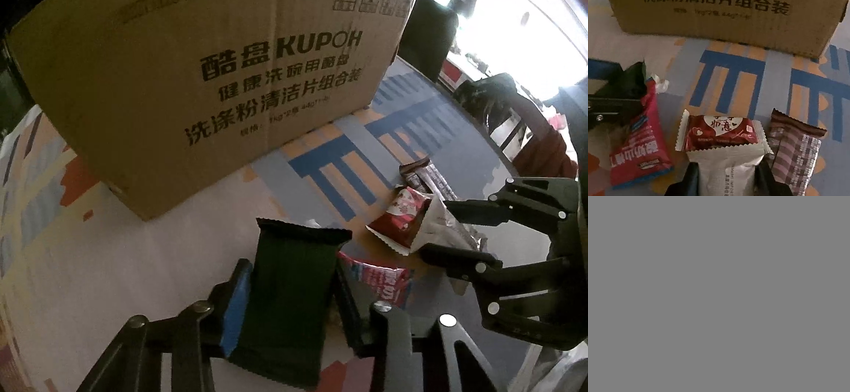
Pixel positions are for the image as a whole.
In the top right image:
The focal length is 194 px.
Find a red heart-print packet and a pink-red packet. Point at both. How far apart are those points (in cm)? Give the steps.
Red heart-print packet: pixel (722, 133), depth: about 12.6 cm
Pink-red packet: pixel (640, 147), depth: about 12.5 cm
Gap across the image: about 5.9 cm
Depth gap = 12.6 - 12.5 = 0.1 cm
Straight-line distance = sqrt(gap across the image^2 + depth gap^2) = sqrt(5.9^2 + 0.1^2) = 5.9 cm
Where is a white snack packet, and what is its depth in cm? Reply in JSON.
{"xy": [728, 187], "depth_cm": 10.3}
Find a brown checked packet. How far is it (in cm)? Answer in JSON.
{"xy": [794, 153], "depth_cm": 13.1}
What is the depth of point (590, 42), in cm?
20.5
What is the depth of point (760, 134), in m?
0.136
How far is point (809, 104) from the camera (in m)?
0.158
